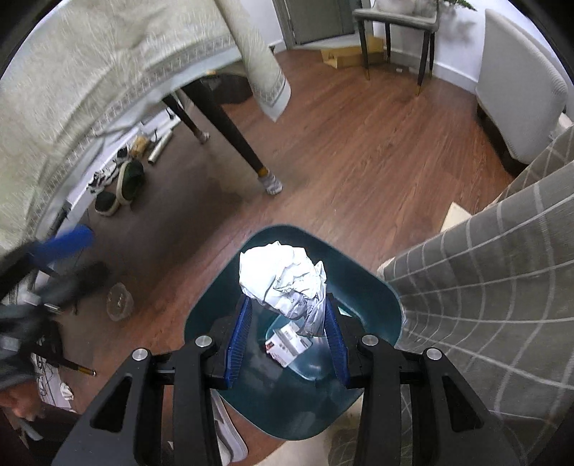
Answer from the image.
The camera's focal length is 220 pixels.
which farther the spot at [154, 193] vs the spot at [437, 309]	the spot at [154, 193]
true distance the spot at [321, 91] to the spot at [437, 309]	109.4 centimetres
further back: the spot at [363, 384] or the spot at [136, 144]	the spot at [136, 144]
distance to the spot at [321, 91] minus distance to the spot at [147, 261]	23.1 centimetres
camera depth of the spot at [356, 385]	6.2 centimetres
